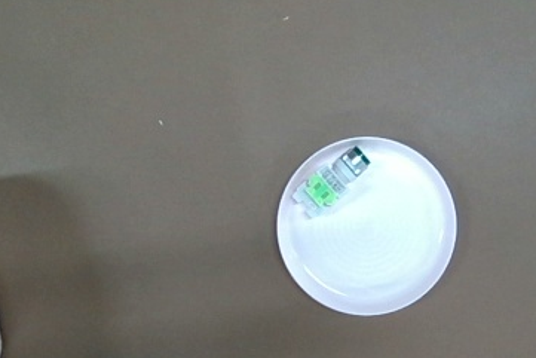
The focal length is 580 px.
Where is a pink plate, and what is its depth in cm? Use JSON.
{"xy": [388, 254], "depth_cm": 60.8}
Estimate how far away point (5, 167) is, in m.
0.602
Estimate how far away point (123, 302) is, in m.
0.620
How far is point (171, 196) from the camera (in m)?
0.605
